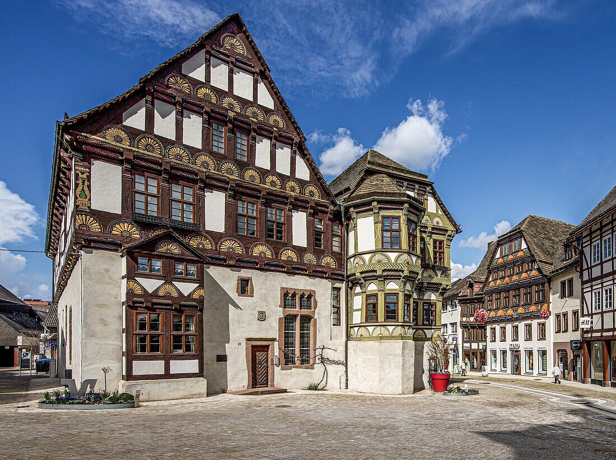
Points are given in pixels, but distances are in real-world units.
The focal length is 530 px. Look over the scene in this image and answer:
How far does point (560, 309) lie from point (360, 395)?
2797 centimetres

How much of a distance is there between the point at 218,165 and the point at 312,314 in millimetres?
8806

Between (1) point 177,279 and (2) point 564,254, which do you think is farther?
(2) point 564,254

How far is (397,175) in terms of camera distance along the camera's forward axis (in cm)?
3102

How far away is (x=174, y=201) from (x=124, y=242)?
2.92 metres

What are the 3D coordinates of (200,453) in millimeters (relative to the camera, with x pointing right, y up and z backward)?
(-2268, -4726, -11234)

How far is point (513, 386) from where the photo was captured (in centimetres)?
3466

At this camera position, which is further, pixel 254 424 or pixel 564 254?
pixel 564 254

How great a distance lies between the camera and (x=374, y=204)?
2741cm

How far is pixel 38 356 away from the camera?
55.8 m

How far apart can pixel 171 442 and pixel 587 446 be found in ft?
33.2

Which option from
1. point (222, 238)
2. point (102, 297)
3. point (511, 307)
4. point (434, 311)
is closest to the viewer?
point (102, 297)

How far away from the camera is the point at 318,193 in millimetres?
28125

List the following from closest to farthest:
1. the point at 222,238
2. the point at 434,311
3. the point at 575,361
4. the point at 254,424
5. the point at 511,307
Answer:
1. the point at 254,424
2. the point at 222,238
3. the point at 434,311
4. the point at 575,361
5. the point at 511,307

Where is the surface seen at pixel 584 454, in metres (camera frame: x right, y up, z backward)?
(6.39, -5.17, -12.26)

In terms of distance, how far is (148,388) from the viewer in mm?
19156

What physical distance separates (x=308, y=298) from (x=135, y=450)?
16101 millimetres

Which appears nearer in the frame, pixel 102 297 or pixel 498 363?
pixel 102 297

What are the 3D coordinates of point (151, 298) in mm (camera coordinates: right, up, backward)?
(-5834, -2547, -19797)

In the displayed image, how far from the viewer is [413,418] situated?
679 inches

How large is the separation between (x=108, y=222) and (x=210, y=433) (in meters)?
9.96

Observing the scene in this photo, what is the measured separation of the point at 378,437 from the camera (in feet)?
44.4

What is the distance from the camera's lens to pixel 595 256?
36719 mm
